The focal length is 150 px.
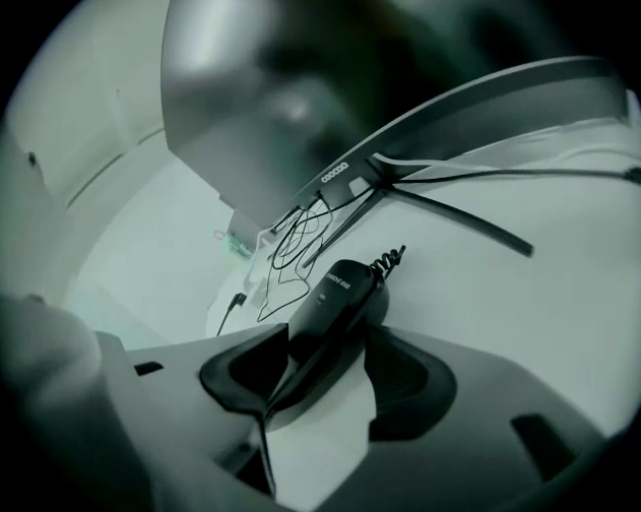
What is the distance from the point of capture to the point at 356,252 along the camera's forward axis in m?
0.23

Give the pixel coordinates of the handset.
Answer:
[336, 295]

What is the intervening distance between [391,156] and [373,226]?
0.13m

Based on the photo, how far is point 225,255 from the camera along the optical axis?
1.33m

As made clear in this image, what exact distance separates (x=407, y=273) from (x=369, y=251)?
0.07 metres

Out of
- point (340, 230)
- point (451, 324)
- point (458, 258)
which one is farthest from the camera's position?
point (340, 230)

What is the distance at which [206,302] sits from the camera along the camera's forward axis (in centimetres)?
119.9

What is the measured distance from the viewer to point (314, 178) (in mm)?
213

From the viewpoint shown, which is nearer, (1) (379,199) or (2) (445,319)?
(2) (445,319)

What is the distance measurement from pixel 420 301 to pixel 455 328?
0.129ft

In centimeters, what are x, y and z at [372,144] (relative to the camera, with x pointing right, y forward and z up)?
(5.6, 14.0, 12.1)

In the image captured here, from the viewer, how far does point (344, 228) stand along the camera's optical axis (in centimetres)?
28.9

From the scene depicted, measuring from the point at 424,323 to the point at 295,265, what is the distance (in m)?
0.31

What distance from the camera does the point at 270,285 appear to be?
41.5 cm

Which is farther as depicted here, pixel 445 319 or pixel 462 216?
pixel 462 216

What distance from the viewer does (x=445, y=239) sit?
0.14 m

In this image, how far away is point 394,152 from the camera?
21.9 cm

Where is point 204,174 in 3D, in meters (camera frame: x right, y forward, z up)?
(-0.269, 0.281, 0.187)
